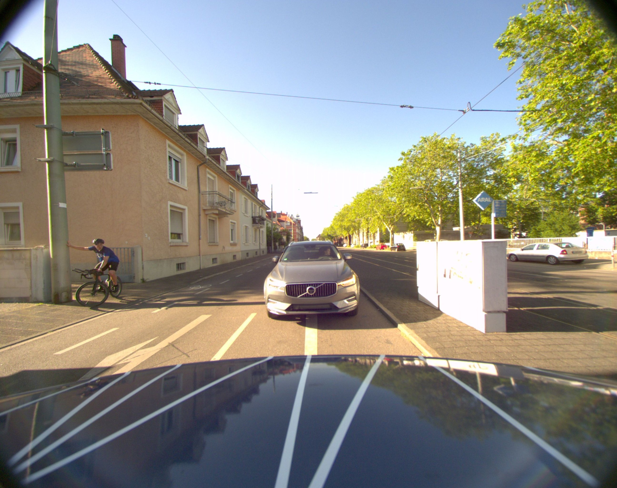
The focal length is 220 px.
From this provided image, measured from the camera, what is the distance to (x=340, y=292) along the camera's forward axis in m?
3.86

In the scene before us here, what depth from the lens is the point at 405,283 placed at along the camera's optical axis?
8055 millimetres

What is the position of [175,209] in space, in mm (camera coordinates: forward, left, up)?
(11844, 7319, 2012)

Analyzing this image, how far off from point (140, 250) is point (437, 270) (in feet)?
35.9

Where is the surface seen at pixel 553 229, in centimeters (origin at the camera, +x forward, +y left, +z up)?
(2125, -2389, 167)

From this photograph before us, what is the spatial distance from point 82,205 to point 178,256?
170 inches

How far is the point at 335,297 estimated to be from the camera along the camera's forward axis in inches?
148

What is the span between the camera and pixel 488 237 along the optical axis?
43403 mm

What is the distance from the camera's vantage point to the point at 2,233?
9.45 m

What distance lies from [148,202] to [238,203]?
39.7ft

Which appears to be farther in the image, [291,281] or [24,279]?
[24,279]

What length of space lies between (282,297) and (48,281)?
23.0 ft

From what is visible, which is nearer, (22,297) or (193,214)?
(22,297)

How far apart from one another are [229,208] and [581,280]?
18929 mm

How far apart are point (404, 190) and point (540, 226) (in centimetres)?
1545

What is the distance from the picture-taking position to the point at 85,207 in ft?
30.3

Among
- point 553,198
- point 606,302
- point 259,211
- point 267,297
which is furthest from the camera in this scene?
point 553,198

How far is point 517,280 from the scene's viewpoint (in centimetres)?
802

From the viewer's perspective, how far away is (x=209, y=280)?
1087 cm

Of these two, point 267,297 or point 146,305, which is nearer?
point 267,297

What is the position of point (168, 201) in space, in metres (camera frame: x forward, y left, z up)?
(11.10, 7.22, 2.28)

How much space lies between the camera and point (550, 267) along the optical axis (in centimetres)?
1314

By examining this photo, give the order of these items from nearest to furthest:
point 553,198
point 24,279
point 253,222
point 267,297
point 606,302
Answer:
point 267,297 → point 606,302 → point 24,279 → point 253,222 → point 553,198
